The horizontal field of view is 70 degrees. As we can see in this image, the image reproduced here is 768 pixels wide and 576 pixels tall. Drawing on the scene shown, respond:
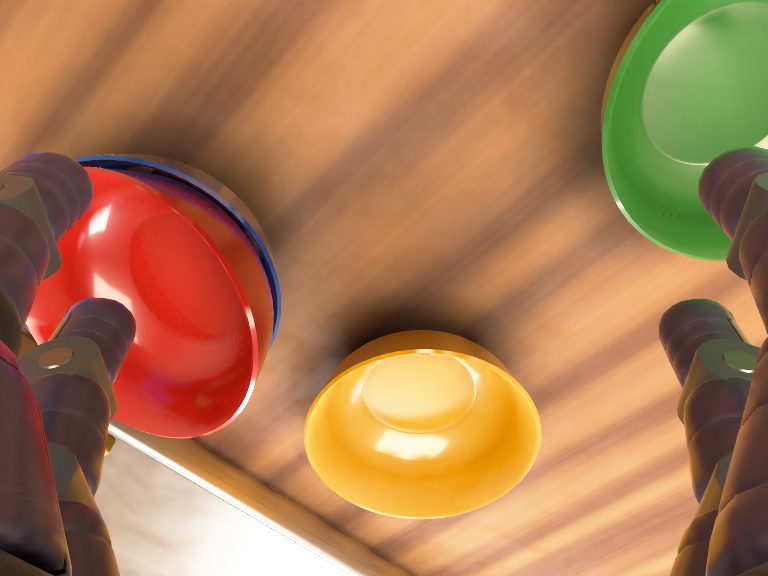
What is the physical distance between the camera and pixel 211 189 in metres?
0.212

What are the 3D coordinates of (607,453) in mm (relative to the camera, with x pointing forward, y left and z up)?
(345, -140, -104)

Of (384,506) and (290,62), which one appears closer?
(290,62)

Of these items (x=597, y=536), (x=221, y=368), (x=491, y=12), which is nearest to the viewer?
(x=491, y=12)

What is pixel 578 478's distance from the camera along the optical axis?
0.357 meters

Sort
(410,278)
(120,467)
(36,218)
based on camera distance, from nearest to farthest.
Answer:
(36,218) → (410,278) → (120,467)

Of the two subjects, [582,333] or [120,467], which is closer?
[582,333]

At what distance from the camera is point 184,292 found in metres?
0.257

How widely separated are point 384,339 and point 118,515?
0.242 m

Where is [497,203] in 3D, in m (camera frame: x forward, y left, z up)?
(0.260, -0.054, 0.040)

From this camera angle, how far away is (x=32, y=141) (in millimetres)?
249

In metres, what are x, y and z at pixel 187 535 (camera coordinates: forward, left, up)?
(0.382, 0.136, -0.172)

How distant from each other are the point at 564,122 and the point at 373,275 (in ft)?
0.376

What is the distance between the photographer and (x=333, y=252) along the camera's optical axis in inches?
10.84

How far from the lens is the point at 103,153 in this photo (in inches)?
9.89

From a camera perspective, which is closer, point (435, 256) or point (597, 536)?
point (435, 256)

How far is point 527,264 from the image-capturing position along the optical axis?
0.277m

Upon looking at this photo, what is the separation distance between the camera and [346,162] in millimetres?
251

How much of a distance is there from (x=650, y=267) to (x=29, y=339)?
333 millimetres

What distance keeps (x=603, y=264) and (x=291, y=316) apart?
0.163 meters

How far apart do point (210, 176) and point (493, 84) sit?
0.126 meters

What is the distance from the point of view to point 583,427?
1.095ft

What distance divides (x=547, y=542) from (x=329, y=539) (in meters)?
0.155
